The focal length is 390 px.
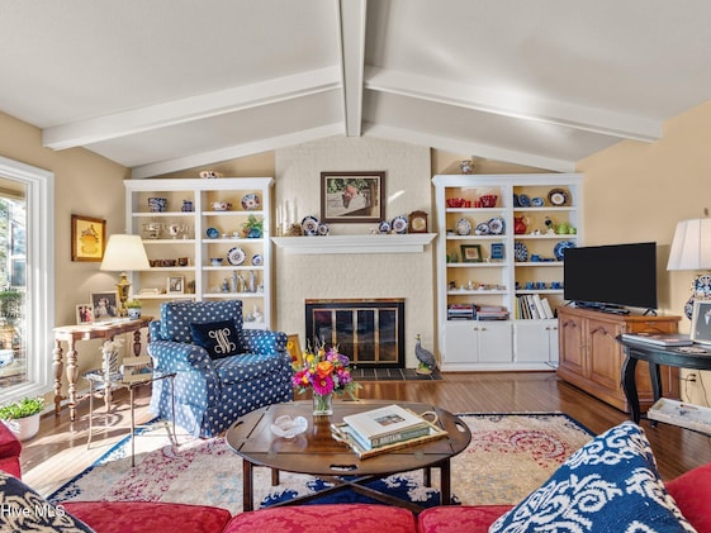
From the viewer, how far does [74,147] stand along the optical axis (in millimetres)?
3780

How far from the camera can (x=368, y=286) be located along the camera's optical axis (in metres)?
4.83

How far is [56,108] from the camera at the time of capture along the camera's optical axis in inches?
121

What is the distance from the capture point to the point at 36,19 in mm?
2162

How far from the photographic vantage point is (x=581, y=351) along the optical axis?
12.5 feet

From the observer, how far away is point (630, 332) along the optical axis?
319 cm

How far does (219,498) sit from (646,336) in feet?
9.59

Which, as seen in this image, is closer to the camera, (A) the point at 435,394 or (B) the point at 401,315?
(A) the point at 435,394

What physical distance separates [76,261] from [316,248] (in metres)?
2.41

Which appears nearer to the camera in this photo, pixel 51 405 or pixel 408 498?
pixel 408 498

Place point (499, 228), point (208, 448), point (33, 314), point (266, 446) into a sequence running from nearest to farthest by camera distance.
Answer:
point (266, 446) → point (208, 448) → point (33, 314) → point (499, 228)

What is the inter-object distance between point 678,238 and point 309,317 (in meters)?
3.59

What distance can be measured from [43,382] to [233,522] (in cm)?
313

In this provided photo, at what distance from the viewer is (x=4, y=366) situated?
10.2 ft

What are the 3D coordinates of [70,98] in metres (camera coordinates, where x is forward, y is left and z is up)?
(2.98, 2.18, 1.29)

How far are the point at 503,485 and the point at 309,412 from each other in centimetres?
113

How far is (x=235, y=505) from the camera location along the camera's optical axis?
6.55 ft

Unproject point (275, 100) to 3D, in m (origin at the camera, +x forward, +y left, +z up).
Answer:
(3.44, 0.71, 1.47)

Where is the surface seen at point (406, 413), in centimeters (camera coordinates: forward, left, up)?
(192, -25, -72)

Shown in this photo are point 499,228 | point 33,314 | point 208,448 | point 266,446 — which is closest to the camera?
point 266,446

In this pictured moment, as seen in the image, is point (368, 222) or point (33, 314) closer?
point (33, 314)

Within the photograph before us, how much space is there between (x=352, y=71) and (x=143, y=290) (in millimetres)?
3487

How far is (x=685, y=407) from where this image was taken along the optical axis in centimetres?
270
